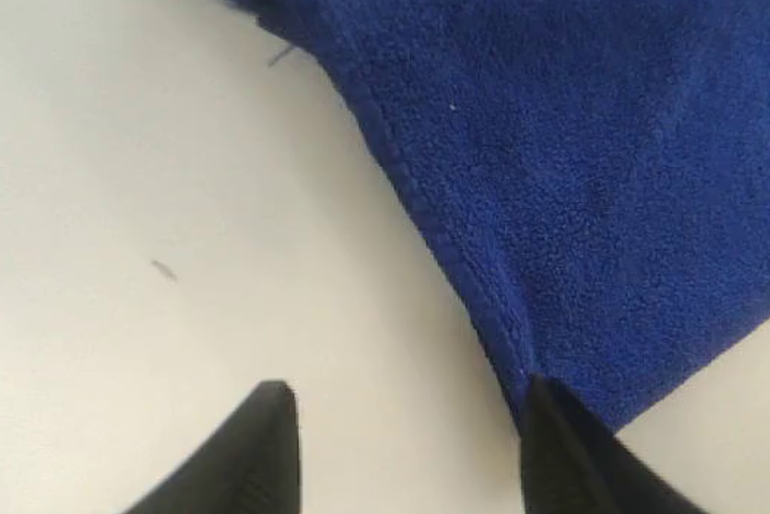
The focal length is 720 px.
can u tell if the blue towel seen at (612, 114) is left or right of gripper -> right
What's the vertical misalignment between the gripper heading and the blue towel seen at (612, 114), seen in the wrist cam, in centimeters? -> up by 3.6 cm
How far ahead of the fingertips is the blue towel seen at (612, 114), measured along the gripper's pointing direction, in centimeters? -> 9.0 cm
